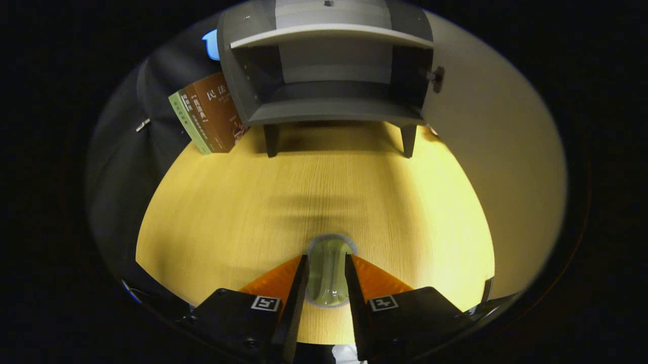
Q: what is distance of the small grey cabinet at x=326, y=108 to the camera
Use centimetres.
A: About 25.2 centimetres.
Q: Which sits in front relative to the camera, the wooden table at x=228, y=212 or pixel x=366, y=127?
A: The wooden table at x=228, y=212 is the nearer one.
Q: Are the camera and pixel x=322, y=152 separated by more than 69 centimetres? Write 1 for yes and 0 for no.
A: 0
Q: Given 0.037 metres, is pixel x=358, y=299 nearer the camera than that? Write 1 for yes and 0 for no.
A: 0
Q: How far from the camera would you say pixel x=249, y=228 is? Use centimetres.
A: Looks like 24.9 centimetres.
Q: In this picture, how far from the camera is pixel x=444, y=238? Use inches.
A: Looks like 8.6 inches.
